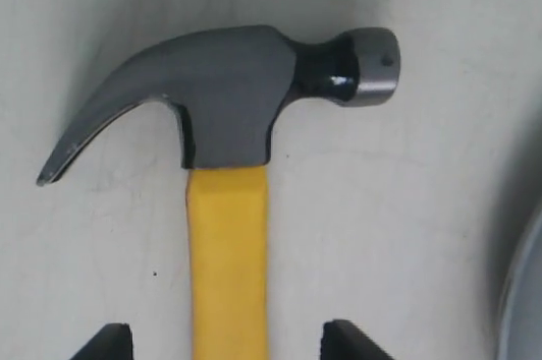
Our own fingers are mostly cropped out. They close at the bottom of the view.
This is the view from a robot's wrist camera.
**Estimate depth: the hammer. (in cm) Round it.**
13 centimetres.

